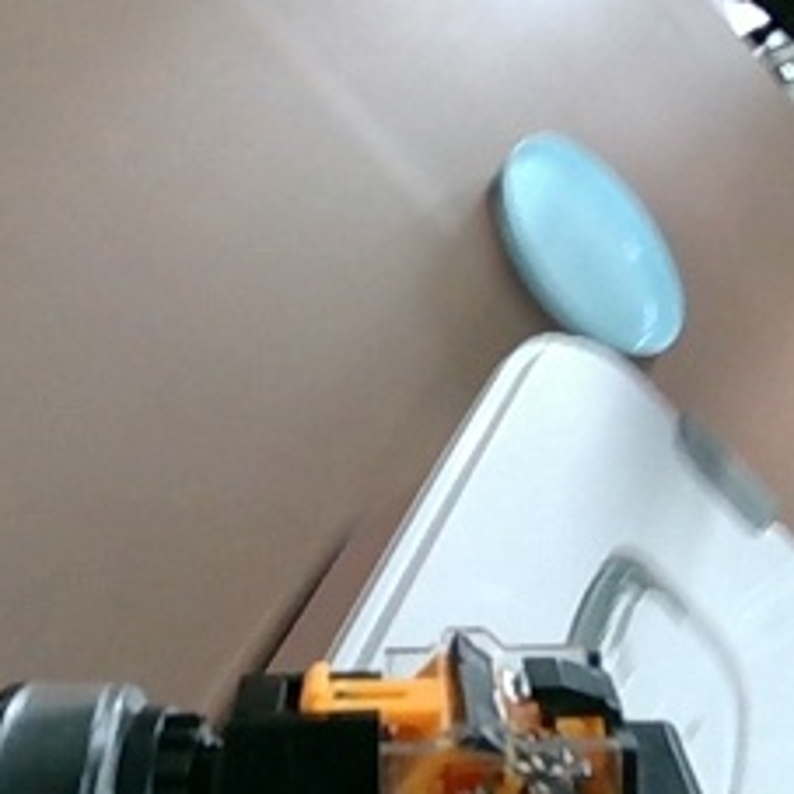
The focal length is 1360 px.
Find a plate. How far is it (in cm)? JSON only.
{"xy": [585, 246], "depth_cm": 98.7}
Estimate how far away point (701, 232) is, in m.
1.211
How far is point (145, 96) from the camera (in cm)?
76.2
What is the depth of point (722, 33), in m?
1.555
